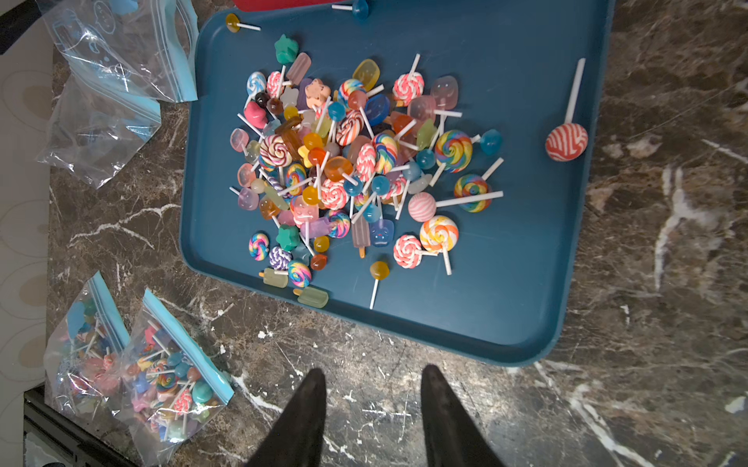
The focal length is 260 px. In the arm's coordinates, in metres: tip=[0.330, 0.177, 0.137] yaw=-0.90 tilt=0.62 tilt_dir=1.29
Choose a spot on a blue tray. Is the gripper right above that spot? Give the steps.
Blue tray: pixel (489, 312)
Spot straight below the gripper: (431, 305)
Error right in the picture ~ 0.041 m
Error up in the picture ~ -0.001 m
Picture right, in the arm's axes = (cos(yaw), sin(yaw)) = (cos(-0.90), sin(-0.90)) = (0.622, -0.783)
Picture up, in the arm's axes = (-sin(yaw), cos(yaw)) = (0.783, 0.622)
Move = error right * picture right + error up * picture up = 0.041 * (0.622, -0.783) + (-0.001) * (0.783, 0.622) = (0.025, -0.033) m
New position = tip + move = (0.330, 0.177) + (0.025, -0.033) = (0.355, 0.144) m
Length of the move = sqrt(0.025**2 + (-0.033)**2) = 0.041 m
Lined up (within 0.02 m)? 0.041 >= 0.02, so no
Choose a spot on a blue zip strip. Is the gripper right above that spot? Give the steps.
Blue zip strip: pixel (219, 385)
Spot straight below the gripper: (431, 305)
Error right in the picture ~ -0.232 m
Error up in the picture ~ -0.104 m
Picture right, in the arm's axes = (cos(yaw), sin(yaw)) = (cos(-0.90), sin(-0.90)) = (0.622, -0.783)
Picture up, in the arm's axes = (-sin(yaw), cos(yaw)) = (0.783, 0.622)
Move = error right * picture right + error up * picture up = -0.232 * (0.622, -0.783) + (-0.104) * (0.783, 0.622) = (-0.226, 0.117) m
New position = tip + move = (0.330, 0.177) + (-0.226, 0.117) = (0.104, 0.294) m
Length of the move = sqrt((-0.226)**2 + 0.117**2) = 0.254 m
Lined up (within 0.02 m)? 0.254 >= 0.02, so no
